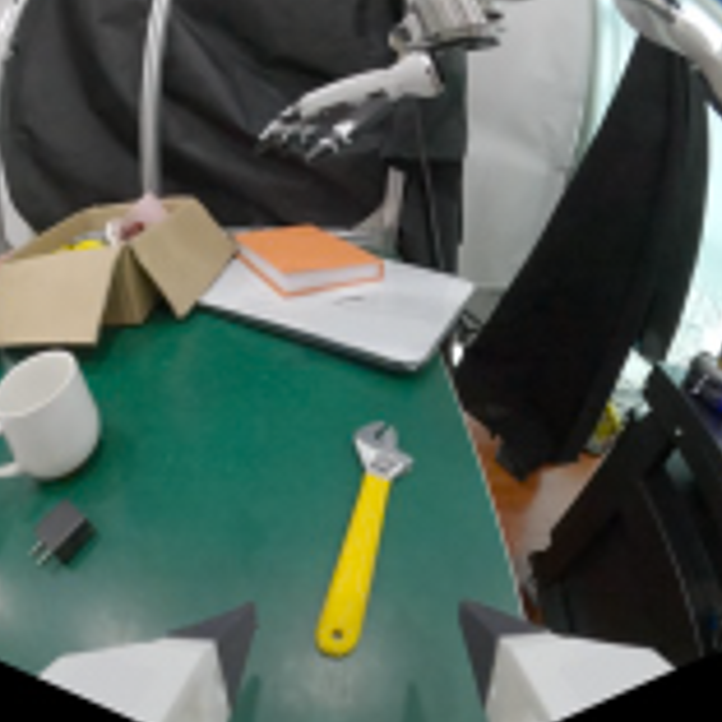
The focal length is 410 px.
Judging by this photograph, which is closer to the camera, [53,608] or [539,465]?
[53,608]

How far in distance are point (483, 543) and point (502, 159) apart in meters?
1.301

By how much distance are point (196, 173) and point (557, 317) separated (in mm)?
1000

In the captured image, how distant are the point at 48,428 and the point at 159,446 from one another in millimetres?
108

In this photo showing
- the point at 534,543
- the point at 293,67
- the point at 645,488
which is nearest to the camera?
the point at 645,488

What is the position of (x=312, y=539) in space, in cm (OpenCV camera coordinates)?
(-3.4, 12.6, 26.5)

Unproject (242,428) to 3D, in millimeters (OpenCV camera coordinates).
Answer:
(-107, 59, 351)

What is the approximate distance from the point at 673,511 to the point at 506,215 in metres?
1.129

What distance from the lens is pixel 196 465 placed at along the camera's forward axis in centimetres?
30.9

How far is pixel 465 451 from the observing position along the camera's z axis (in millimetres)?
355

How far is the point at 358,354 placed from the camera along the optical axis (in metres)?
0.437

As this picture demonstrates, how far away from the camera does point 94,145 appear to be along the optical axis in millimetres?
665

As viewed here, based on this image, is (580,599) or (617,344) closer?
(580,599)

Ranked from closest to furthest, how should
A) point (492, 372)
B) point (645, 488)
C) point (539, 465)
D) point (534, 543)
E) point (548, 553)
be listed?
point (645, 488) → point (548, 553) → point (534, 543) → point (539, 465) → point (492, 372)

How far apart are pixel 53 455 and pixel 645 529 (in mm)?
802

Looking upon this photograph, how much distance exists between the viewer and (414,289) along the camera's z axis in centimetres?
58.8

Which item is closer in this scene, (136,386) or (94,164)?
(136,386)

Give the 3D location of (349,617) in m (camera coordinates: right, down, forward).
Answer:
(-0.006, 0.154, 0.209)

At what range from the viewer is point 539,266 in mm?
1074

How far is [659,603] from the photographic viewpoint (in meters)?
0.415

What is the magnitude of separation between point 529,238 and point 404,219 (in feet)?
2.851

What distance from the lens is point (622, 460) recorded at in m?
0.646

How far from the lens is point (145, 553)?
0.234 m
